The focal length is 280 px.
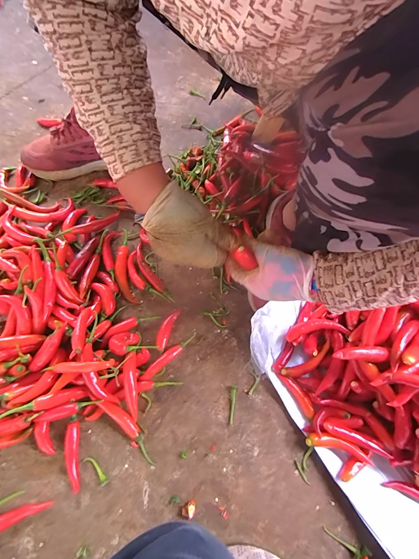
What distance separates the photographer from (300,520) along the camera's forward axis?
0.376 meters

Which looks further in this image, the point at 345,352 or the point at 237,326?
the point at 237,326

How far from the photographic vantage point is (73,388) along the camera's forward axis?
1.302ft

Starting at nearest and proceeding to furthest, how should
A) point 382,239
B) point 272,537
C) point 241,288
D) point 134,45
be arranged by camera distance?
point 382,239 < point 134,45 < point 272,537 < point 241,288

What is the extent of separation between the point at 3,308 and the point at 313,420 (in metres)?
0.507

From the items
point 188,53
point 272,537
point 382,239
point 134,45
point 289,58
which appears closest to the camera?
point 289,58

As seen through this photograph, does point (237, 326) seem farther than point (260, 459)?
Yes

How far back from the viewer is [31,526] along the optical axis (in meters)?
0.359

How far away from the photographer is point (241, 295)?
19.80 inches

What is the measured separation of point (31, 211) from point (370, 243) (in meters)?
0.563

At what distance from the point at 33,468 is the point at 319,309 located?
0.488m

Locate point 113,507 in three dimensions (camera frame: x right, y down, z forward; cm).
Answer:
(-12.9, 30.7, 37.2)

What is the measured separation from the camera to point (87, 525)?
1.195 feet

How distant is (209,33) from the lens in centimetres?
21.1

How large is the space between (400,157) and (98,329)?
43.7 cm

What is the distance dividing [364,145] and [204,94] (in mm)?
714

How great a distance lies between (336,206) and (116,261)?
0.387 metres

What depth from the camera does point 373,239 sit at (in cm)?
24.6

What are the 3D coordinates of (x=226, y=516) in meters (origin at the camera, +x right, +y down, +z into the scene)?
(0.023, 0.321, 0.374)

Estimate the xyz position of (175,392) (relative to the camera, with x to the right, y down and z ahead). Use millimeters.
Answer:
(-52, 176, 431)

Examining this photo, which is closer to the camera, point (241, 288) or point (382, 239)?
point (382, 239)

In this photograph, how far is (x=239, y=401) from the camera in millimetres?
431

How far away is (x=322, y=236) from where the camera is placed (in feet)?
1.076
